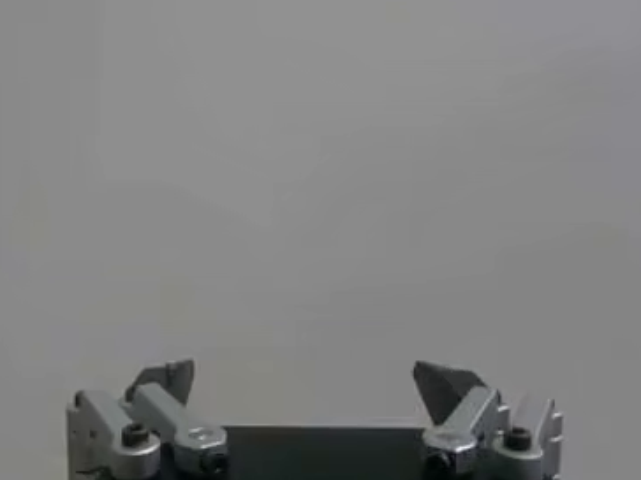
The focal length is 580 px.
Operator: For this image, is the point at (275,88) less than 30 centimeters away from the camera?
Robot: no
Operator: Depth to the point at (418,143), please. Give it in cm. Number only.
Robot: 54.3
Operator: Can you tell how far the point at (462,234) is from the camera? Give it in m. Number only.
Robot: 0.535
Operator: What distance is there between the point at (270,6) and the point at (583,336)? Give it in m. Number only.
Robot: 0.423
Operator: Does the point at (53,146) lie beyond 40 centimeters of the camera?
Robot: yes
